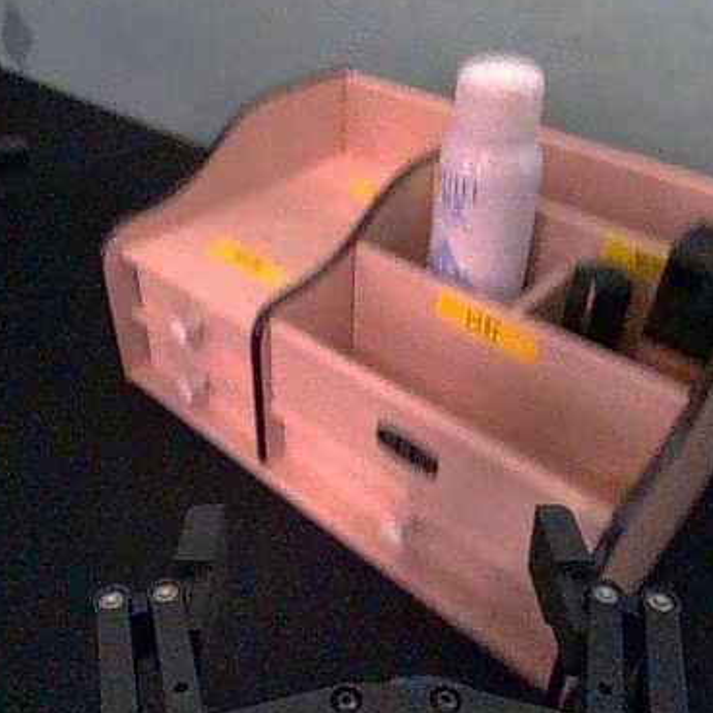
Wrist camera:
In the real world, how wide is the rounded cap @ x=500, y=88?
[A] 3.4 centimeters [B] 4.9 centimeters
A
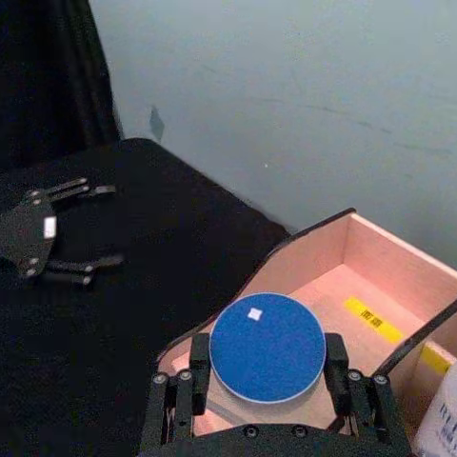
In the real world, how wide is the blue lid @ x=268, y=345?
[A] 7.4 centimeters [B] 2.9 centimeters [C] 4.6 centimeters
C
